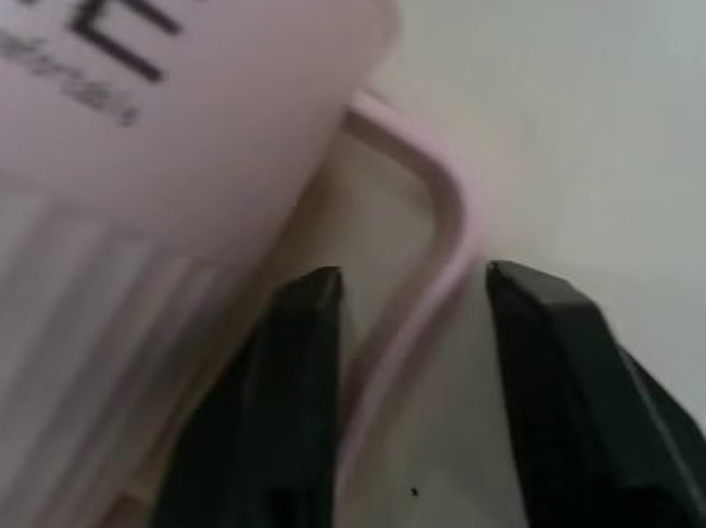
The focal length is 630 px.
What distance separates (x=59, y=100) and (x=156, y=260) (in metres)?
0.019

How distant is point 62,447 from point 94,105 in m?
0.039

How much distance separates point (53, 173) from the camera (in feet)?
0.209

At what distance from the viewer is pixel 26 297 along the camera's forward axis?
65mm

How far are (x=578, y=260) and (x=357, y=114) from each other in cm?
4.1

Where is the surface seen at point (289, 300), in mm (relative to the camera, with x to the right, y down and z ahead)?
(-8, 4, 81)

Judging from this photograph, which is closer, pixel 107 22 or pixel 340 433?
pixel 107 22

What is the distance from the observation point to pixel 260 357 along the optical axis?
71mm

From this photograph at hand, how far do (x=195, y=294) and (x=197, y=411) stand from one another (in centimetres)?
1.4

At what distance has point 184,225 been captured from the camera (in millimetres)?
71

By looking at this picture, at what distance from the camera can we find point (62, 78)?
0.061 m

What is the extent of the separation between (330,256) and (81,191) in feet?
0.131

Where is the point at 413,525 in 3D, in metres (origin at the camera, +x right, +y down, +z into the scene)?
(0.009, 0.038, 0.093)

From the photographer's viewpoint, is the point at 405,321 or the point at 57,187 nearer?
the point at 57,187

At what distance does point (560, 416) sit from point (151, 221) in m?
0.049

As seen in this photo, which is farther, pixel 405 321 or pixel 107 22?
pixel 405 321

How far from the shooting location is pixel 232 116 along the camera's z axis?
0.069 meters

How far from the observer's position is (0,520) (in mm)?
73

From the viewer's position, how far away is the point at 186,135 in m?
0.067

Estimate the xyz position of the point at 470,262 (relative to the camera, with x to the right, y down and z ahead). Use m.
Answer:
(0.017, 0.000, 0.090)

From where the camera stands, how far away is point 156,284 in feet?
0.225
